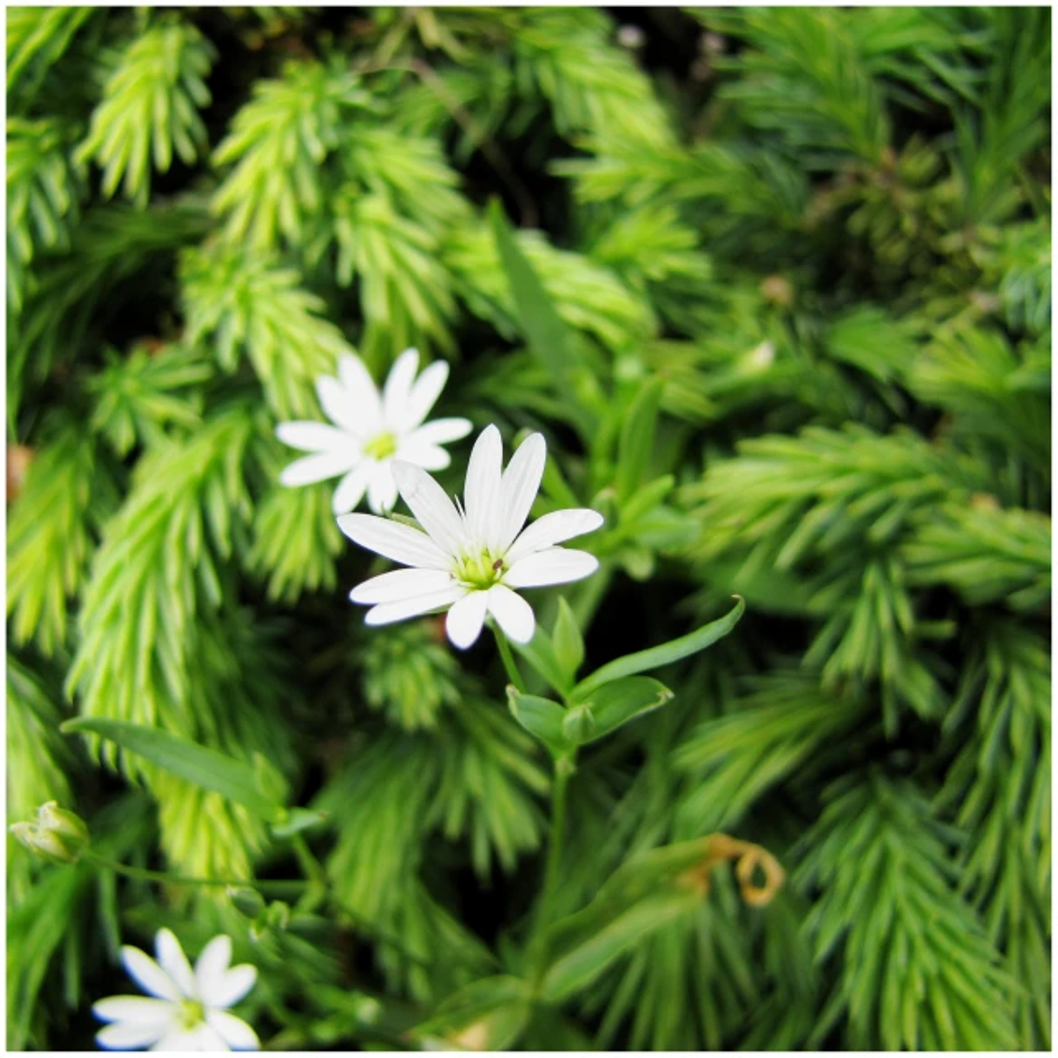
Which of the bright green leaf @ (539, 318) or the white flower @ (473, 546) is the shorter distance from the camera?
The white flower is the nearer one.
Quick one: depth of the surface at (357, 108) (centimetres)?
I'd estimate 17.2 centimetres.
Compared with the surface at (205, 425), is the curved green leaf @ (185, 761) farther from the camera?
no
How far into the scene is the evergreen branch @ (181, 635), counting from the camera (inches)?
6.1 inches, roughly.
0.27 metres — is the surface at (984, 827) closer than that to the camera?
yes
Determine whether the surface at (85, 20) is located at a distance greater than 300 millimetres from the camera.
no
